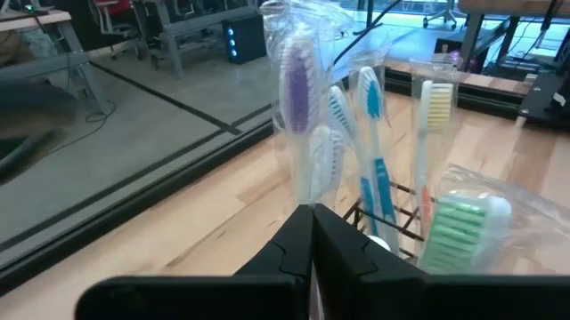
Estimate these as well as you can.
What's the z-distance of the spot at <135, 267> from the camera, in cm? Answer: 29.4cm
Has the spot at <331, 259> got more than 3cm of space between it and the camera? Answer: yes
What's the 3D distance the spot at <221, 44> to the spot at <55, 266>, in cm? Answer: 372.1cm
